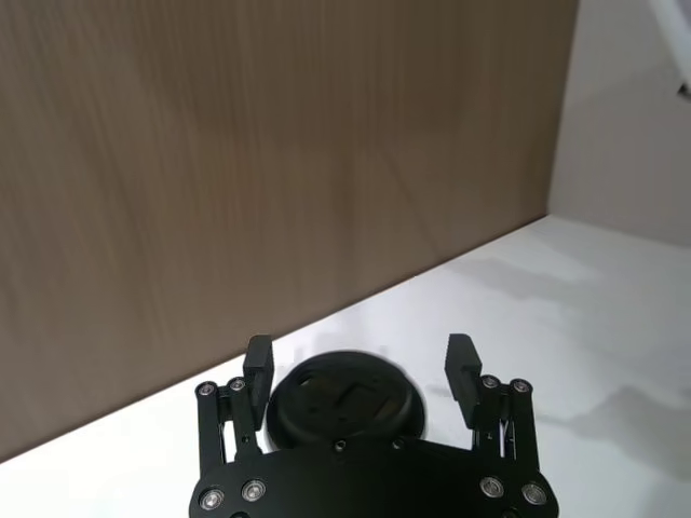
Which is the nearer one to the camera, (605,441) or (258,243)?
(605,441)

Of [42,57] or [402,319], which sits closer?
[42,57]

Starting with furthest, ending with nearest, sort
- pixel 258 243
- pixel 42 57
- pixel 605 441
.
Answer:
pixel 258 243 > pixel 605 441 > pixel 42 57

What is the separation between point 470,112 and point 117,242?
416mm

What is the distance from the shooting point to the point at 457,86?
488mm

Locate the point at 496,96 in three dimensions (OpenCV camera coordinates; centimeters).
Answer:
(19.0, -21.3, 53.7)

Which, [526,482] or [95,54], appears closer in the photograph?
[526,482]

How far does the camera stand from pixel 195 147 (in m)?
0.331

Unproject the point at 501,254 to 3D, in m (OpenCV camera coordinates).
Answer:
(0.233, -0.015, 0.637)

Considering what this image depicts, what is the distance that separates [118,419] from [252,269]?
17.6 centimetres

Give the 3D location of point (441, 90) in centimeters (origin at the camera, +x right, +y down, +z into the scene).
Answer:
(10.6, -19.4, 47.4)

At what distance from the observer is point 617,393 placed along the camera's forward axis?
36.9cm

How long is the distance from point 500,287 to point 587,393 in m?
0.196

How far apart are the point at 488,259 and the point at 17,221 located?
54.5 centimetres

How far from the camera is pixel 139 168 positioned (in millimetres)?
311

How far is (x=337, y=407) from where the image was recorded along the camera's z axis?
226 mm

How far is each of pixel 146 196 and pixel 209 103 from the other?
87 millimetres

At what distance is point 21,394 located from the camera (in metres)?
0.321

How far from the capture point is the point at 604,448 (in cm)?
31.9

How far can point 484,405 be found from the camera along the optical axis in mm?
134

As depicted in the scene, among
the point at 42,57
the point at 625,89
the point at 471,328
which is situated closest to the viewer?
the point at 42,57

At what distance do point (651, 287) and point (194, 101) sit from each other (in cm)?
55.5

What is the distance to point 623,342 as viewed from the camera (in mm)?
432
